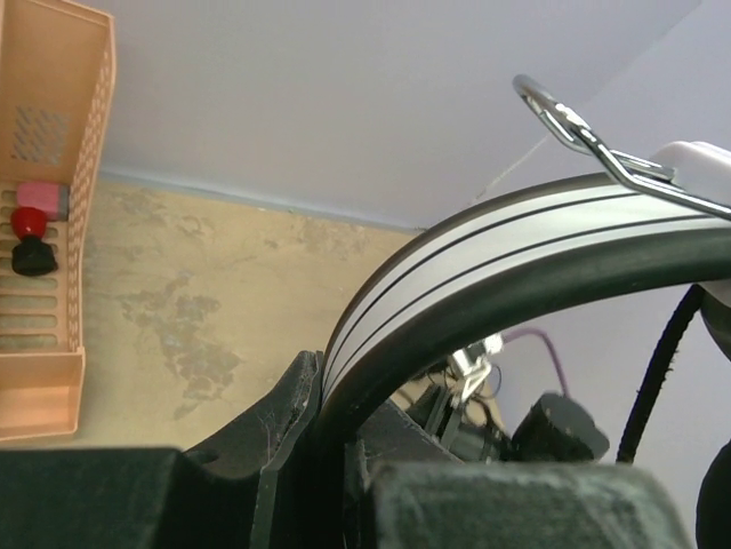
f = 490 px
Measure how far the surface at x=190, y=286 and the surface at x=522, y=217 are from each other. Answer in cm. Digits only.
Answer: 64
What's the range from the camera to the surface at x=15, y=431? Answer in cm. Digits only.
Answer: 47
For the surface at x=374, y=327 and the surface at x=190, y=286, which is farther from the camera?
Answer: surface at x=190, y=286
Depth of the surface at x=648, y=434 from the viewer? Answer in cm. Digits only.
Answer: 71
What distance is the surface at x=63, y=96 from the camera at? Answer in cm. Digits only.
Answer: 50
